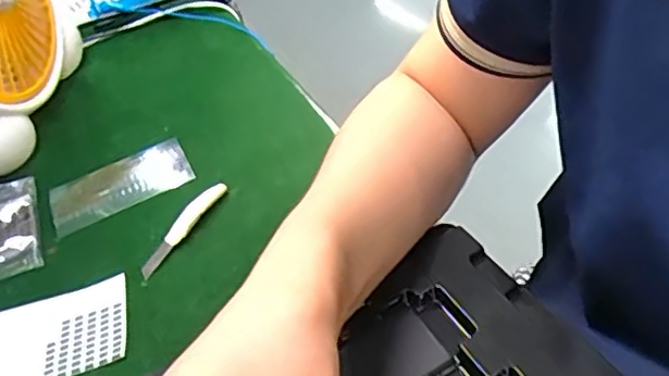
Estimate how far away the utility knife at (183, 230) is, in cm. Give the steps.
Edge pixels: (222, 183), (141, 272)
Physical size across the line of sight ≈ 8.6 cm
Size in pixels = √((222 - 141)² + (272 - 183)²) = 120 px
Focal length ≈ 650 px
Distance from the camera = focal length × physical size / size in pixels = 650 × 8.6 / 120 = 46.6 cm
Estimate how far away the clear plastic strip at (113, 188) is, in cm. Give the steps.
Edge pixels: (52, 215), (186, 156)
Physical size across the line of sight ≈ 11.8 cm
Size in pixels = √((186 - 52)² + (215 - 156)²) = 146 px
Distance from the camera = focal length × physical size / size in pixels = 650 × 11.8 / 146 = 52.5 cm
